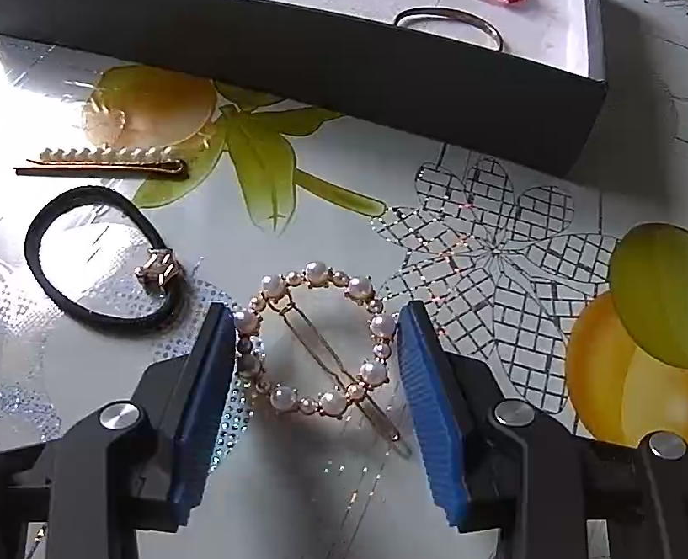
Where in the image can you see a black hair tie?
(104, 264)

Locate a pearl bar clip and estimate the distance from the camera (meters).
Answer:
[109,165], 0.161 meters

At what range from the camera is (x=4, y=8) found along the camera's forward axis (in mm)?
189

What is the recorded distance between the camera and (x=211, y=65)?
18.0 cm

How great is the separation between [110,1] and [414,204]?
0.461 feet

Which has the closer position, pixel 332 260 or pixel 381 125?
pixel 332 260

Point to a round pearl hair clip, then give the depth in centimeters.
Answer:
(319, 344), 13.9 centimeters

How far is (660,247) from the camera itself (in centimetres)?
15.4

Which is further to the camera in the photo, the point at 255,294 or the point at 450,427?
the point at 255,294

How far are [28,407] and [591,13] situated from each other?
23.1 cm

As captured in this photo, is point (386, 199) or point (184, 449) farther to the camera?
point (386, 199)

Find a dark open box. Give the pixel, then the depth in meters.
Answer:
(285, 37), 0.157 meters

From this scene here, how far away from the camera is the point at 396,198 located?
16.1 cm

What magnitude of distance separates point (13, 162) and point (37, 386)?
0.093 m

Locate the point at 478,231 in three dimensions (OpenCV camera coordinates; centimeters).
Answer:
(4.1, -1.4, 15.6)

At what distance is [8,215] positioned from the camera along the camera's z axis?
152 millimetres

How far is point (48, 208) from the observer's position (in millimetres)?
153

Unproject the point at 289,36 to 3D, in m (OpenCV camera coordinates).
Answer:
(-0.018, -0.079, 0.157)

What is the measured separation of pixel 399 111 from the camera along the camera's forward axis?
0.169 metres

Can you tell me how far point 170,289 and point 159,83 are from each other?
0.097 m

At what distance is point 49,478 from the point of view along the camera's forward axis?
0.071 meters
